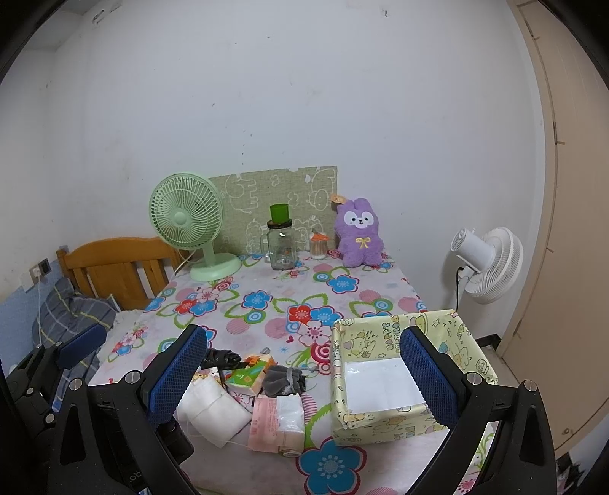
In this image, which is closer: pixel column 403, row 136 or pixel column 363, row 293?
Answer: Pixel column 363, row 293
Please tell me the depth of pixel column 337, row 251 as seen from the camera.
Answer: 0.784 m
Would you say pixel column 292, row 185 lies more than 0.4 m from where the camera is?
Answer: Yep
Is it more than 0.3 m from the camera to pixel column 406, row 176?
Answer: Yep
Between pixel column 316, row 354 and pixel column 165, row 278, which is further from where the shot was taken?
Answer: Pixel column 165, row 278
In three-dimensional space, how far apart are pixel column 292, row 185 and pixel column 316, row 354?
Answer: 0.533 m
